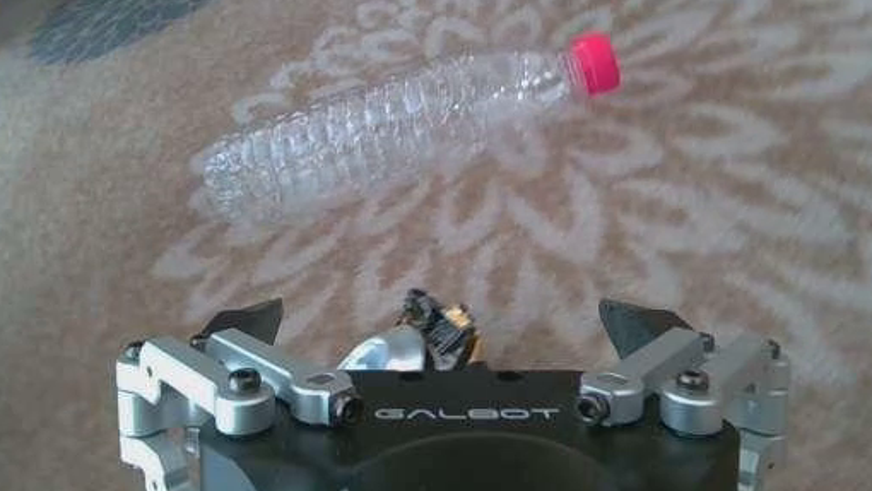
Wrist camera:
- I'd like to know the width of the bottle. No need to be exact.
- 6 centimeters
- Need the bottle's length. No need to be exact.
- 23 centimeters
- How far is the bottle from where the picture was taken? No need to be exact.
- 35 centimeters
